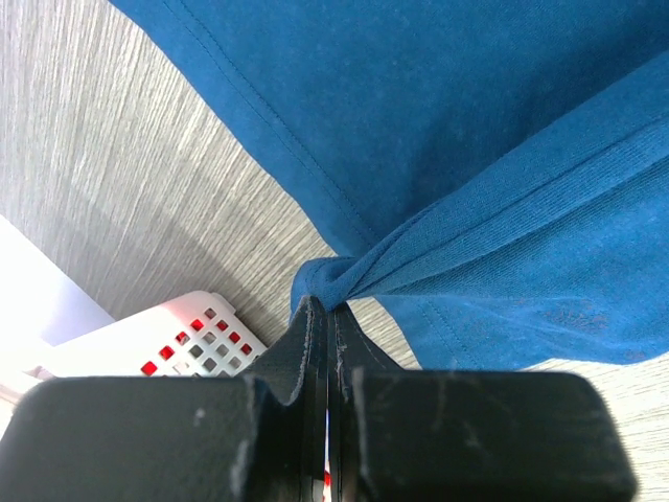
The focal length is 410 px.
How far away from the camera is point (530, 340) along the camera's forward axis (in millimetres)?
183

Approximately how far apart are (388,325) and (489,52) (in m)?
0.140

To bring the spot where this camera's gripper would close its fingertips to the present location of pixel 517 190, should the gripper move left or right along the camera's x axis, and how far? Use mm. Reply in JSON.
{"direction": "right", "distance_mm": 61}

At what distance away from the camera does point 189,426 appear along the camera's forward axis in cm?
3.1

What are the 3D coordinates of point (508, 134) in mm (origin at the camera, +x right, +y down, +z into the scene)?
(62, -42, 146)

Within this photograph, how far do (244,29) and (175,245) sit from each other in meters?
0.149

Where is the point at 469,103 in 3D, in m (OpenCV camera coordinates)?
(0.048, -0.054, 0.146)

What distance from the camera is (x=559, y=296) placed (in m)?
0.153

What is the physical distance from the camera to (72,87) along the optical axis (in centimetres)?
23.2

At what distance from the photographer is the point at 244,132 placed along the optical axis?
0.628ft

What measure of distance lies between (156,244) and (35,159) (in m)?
0.110

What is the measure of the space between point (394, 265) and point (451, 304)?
0.062m

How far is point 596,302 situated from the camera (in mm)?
152

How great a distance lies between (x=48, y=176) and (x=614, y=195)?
337 millimetres

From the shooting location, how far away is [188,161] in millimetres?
223

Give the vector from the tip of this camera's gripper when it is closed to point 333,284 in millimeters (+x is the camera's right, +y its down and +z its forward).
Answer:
(3, -8, -10)

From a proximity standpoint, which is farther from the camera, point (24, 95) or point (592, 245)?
point (24, 95)

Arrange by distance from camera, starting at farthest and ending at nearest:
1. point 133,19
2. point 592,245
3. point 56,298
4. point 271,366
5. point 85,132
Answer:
point 56,298, point 85,132, point 133,19, point 592,245, point 271,366

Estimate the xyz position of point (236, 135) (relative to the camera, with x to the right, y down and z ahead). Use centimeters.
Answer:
(-4.7, -5.6, 19.5)

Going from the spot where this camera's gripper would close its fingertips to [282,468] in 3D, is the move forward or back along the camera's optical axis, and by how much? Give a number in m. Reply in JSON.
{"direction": "back", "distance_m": 0.098}

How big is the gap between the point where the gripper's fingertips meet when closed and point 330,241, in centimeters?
6.2

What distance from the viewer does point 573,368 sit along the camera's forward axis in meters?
0.187

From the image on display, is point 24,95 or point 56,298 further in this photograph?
point 56,298

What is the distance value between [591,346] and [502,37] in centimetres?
12.6

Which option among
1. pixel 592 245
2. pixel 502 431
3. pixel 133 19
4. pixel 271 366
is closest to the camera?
pixel 502 431

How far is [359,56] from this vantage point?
154 millimetres

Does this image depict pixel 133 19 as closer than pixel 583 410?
No
